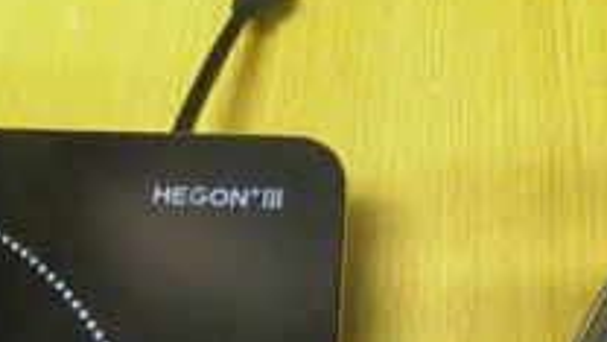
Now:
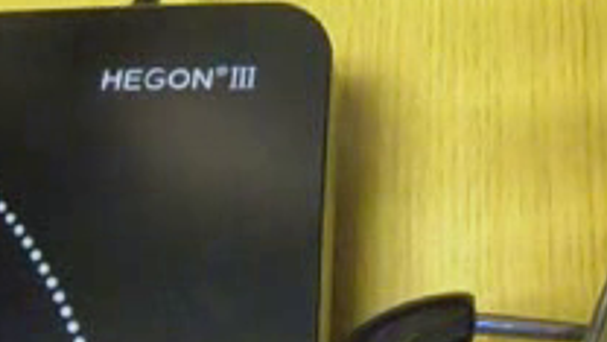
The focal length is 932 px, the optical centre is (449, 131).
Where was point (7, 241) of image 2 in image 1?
[71, 324]
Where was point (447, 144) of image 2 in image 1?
[436, 262]
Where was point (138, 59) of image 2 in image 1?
[182, 178]
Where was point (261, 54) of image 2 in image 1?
[288, 179]
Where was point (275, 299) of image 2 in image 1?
out of view
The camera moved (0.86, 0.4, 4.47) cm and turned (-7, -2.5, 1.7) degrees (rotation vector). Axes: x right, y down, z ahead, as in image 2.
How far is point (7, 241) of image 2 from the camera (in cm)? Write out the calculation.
Match in image 1: (71, 324)
Lens distortion: too large to triangulate
Estimated depth ≈ 17.3 cm
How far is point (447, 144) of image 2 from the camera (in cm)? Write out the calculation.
Match in image 1: (436, 262)
Lens distortion: too large to triangulate
Estimated depth ≈ 23.5 cm
